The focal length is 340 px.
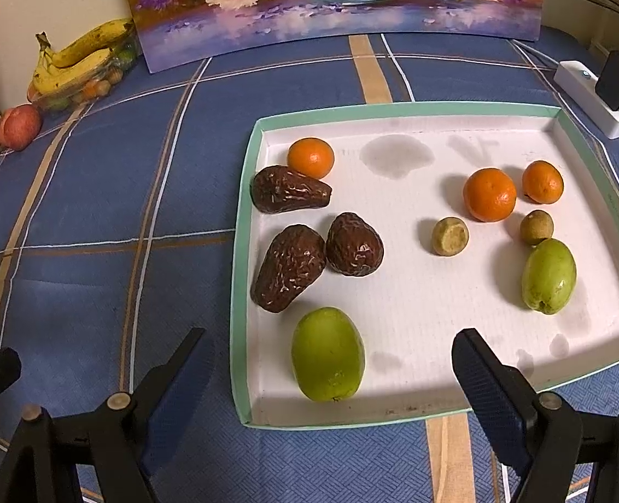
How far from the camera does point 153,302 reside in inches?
9.16

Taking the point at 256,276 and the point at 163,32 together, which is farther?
the point at 163,32

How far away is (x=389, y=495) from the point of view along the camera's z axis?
0.15m

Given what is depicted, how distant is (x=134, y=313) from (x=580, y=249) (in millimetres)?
350

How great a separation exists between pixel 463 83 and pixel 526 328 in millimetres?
266

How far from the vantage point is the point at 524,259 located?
20.5 centimetres

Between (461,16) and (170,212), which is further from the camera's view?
(461,16)

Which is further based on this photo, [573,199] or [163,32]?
[163,32]

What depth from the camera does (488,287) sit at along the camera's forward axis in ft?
0.66

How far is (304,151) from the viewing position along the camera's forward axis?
0.24 meters

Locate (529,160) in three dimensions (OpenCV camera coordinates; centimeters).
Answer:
(19.5, -8.1, 24.6)

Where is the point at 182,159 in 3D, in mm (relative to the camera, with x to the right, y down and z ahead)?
(-124, -88, 300)

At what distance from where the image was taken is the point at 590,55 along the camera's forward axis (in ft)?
1.12

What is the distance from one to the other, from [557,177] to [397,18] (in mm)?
311

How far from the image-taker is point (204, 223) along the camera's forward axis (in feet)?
0.85

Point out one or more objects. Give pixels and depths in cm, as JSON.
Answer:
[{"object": "power strip", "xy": [594, 102], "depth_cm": 25.5}]

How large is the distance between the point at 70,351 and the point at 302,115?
28.0 cm

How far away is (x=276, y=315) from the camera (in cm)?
21.3
